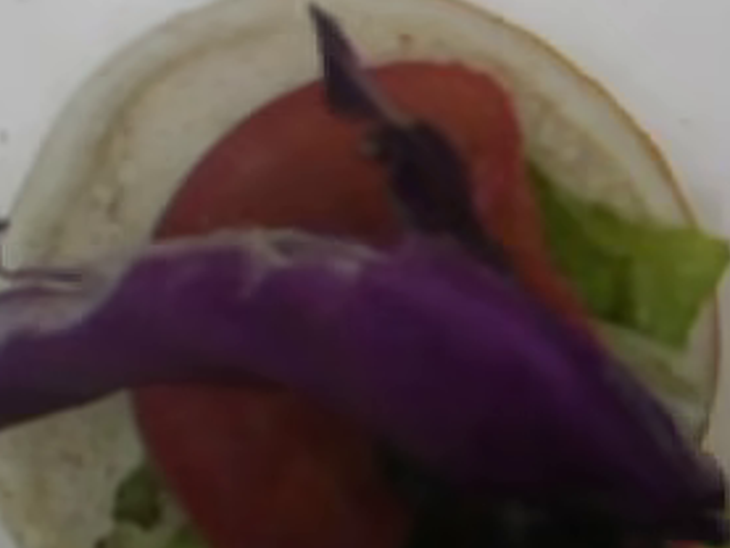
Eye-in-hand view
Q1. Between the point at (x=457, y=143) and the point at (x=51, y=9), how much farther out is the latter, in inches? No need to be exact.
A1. 1 in.

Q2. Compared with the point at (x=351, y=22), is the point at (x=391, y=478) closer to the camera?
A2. Yes.

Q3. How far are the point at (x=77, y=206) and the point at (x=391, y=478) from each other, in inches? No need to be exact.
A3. 2 in.

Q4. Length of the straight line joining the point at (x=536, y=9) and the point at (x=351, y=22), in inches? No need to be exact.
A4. 1 in.

